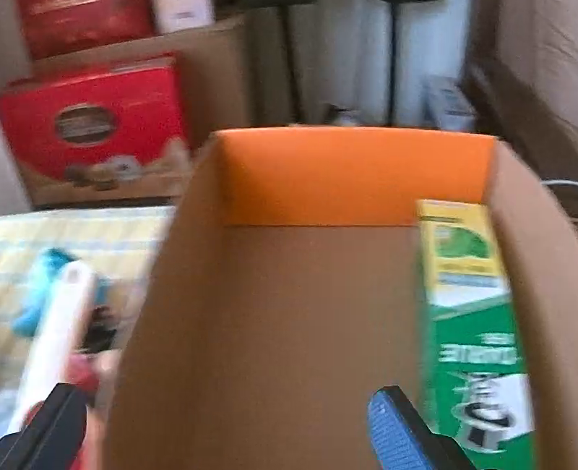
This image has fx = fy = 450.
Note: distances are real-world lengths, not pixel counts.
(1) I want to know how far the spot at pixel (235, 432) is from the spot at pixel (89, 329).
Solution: Around 0.128 metres
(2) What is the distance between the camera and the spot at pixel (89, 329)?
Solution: Around 0.289 metres
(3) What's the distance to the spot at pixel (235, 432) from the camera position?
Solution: Around 0.255 metres
